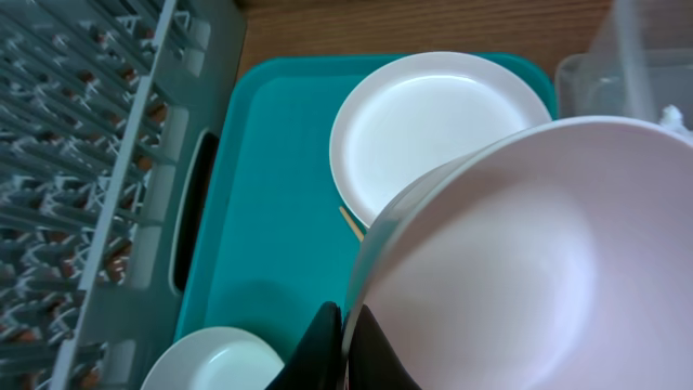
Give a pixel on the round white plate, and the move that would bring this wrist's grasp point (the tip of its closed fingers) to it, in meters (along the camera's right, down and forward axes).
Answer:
(433, 130), offset (0.082, -0.092, 0.225)

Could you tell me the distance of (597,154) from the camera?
104 millimetres

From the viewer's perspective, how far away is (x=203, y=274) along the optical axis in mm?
311

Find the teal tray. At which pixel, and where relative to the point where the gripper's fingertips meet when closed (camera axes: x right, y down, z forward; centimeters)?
(272, 218), offset (-6.5, -1.2, 23.0)

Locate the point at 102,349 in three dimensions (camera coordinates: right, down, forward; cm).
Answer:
(-16.2, 10.5, 23.3)

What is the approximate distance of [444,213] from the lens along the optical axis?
118 mm

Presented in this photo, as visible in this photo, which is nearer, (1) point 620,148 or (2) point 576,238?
(1) point 620,148

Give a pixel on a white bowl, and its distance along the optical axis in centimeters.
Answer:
(520, 249), 12.8 centimeters

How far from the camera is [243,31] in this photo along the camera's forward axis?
0.411 meters

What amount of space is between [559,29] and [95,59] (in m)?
0.508

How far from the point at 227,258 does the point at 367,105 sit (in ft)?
0.632

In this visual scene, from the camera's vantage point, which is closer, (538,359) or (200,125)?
(538,359)

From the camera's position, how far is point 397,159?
12.49 inches

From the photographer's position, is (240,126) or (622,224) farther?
(240,126)

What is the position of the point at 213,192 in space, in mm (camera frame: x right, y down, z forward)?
(-122, -1, 330)

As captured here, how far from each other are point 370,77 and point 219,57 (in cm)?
16.6

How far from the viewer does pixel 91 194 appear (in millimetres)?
357

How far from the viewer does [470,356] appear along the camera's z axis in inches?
5.09

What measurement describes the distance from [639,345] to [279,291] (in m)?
0.241

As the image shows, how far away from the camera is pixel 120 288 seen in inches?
9.74
